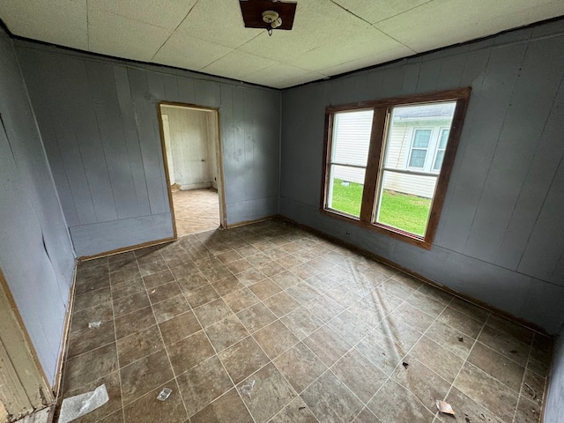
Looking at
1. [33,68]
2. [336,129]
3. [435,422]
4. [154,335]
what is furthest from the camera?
[336,129]

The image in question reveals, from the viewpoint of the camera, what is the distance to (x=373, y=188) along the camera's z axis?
3.03 metres

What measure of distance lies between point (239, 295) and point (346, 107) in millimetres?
2890

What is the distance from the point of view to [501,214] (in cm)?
209

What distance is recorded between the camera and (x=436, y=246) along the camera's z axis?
2555mm

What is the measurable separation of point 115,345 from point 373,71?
156 inches

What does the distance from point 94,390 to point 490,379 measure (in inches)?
108

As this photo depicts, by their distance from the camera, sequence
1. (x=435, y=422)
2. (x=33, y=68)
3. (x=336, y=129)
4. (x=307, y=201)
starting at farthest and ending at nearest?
(x=307, y=201), (x=336, y=129), (x=33, y=68), (x=435, y=422)

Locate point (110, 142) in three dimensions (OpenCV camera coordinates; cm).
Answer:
(-221, -89, 283)

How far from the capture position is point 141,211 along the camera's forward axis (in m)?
3.24

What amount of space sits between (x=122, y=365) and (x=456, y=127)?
11.8ft

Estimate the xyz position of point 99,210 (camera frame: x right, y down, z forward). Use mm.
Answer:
(-2433, -18, 2922)

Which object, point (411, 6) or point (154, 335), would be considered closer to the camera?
point (411, 6)

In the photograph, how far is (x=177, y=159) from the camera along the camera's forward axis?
6.84 metres

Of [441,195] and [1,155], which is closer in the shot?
[1,155]

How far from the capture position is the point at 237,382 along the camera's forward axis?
153 centimetres

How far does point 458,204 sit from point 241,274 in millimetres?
2581

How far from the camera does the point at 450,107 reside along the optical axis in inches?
91.9

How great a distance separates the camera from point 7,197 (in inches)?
52.6

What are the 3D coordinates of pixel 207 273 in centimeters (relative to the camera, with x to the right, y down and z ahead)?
(-94, 79, 278)

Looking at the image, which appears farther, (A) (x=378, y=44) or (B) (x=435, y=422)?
(A) (x=378, y=44)

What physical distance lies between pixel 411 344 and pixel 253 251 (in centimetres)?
221

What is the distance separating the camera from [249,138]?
160 inches
